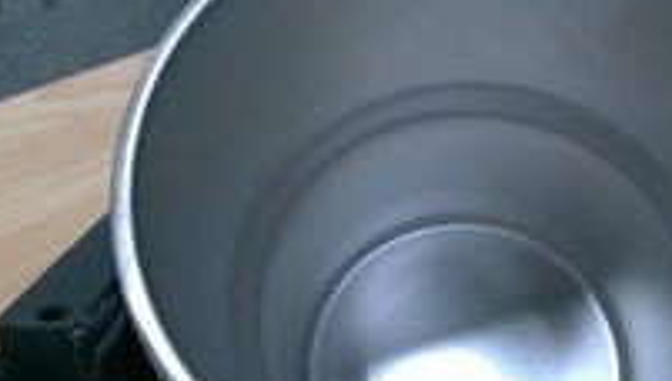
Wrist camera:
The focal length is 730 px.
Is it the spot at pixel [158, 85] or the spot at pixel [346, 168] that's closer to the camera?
spot at pixel [158, 85]
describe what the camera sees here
A close look down into a grey metal cup-like container with a shiny round bottom, with a black part and some light wood at the left.
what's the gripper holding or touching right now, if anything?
can't tell from this view
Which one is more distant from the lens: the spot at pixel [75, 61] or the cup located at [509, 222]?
spot at pixel [75, 61]
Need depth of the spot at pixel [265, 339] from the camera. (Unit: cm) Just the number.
9.9
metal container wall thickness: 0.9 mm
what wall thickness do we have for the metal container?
The wall thickness is 0.9 mm.
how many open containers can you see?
There is one.
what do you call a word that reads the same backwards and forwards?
It's called a palindrome.
